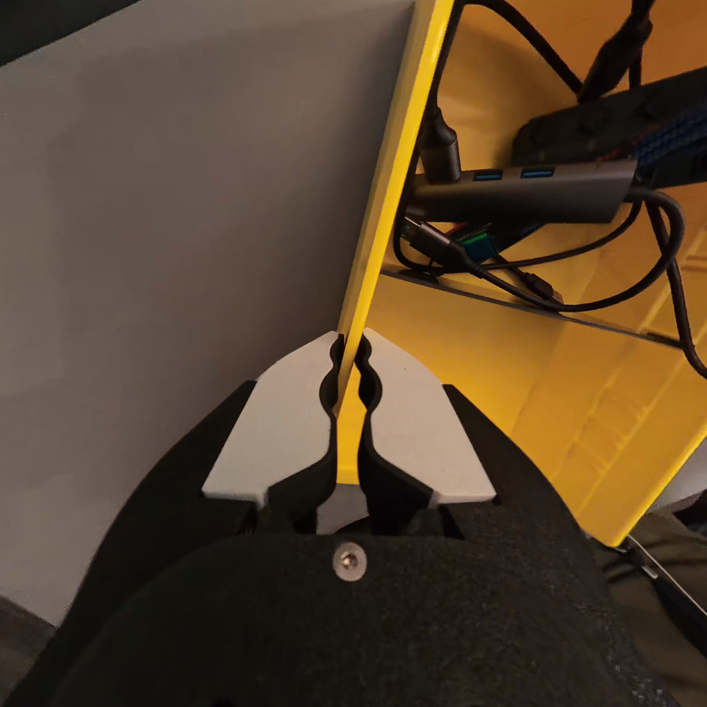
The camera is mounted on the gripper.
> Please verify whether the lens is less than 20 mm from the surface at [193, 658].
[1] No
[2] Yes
1
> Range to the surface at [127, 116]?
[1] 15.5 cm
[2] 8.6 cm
1
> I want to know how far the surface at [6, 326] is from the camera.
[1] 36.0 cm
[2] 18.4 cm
2
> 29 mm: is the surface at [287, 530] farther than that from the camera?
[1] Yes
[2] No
1
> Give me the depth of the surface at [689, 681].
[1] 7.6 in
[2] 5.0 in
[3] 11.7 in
3
